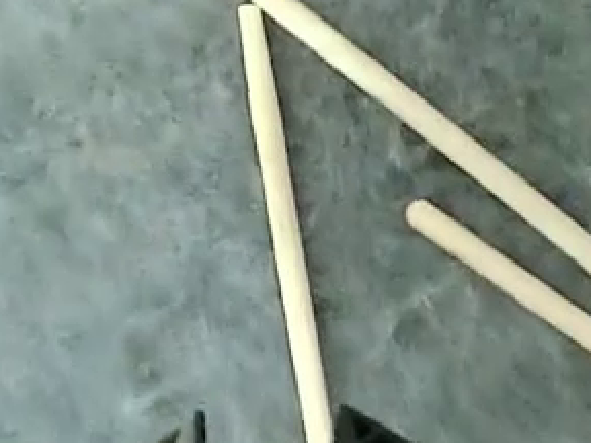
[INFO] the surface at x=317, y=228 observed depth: 18.6 centimetres
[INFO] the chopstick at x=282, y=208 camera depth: 18.5 centimetres
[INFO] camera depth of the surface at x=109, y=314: 18.8 centimetres
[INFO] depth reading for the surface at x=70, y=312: 18.8 centimetres
